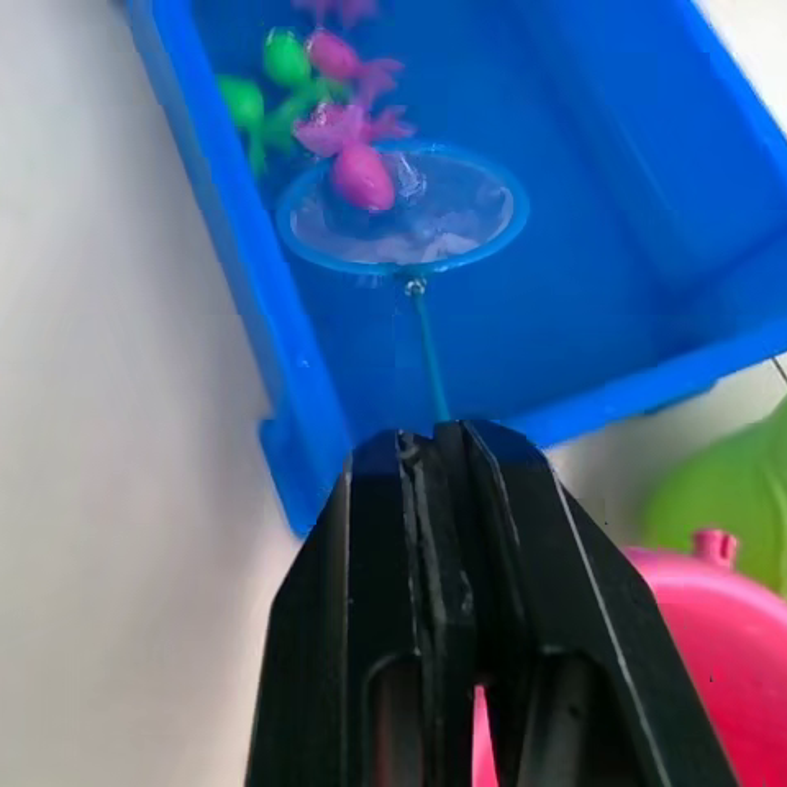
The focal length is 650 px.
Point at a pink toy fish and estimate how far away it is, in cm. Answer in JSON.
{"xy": [332, 53], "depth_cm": 24.0}
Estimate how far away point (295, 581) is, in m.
0.064
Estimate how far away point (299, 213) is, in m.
0.221
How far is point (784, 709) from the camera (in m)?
0.153
